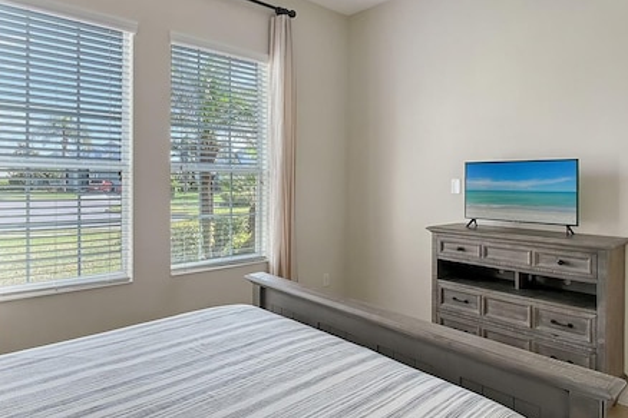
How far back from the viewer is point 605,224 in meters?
2.66

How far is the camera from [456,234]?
2820 millimetres

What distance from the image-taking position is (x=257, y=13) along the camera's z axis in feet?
10.6

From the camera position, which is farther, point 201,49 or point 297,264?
point 297,264

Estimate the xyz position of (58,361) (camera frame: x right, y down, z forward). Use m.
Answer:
(-0.86, 0.51, 1.39)

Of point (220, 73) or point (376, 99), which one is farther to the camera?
point (376, 99)

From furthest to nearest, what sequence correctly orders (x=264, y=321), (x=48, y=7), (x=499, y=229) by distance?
(x=499, y=229) > (x=48, y=7) > (x=264, y=321)

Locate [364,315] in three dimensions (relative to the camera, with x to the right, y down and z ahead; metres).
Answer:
(0.19, 0.41, 1.68)

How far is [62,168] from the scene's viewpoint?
2360 mm

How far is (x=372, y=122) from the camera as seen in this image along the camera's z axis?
3872 mm

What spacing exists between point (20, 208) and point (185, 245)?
1063mm

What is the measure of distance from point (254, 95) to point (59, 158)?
1.53 m

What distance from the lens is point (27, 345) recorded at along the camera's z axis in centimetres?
229

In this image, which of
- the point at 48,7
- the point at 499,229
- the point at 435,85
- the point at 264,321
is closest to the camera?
the point at 264,321

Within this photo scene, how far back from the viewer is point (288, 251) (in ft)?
11.4

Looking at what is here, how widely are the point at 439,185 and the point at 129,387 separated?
9.11 ft

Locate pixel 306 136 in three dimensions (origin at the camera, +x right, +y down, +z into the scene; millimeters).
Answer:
(-80, -661, 3729)

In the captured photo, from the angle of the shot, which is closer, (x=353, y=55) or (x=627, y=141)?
(x=627, y=141)

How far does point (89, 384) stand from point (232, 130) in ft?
7.38

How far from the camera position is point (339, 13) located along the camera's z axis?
12.8 feet

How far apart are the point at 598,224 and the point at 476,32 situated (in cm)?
158

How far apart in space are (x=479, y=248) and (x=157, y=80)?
2.37m

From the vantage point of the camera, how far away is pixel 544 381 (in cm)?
122
